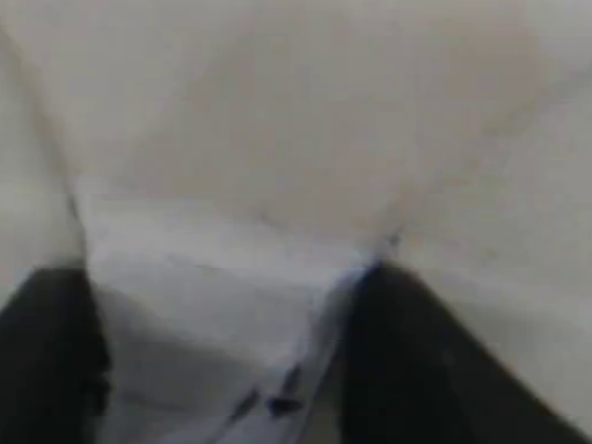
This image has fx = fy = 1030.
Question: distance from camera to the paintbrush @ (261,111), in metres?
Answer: Depth: 0.114 m.

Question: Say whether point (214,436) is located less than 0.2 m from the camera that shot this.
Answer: yes

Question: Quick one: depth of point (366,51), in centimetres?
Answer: 11.3 cm or so.

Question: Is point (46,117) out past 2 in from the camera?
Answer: yes

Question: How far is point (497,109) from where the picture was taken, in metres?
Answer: Somewhere near 0.114 m.

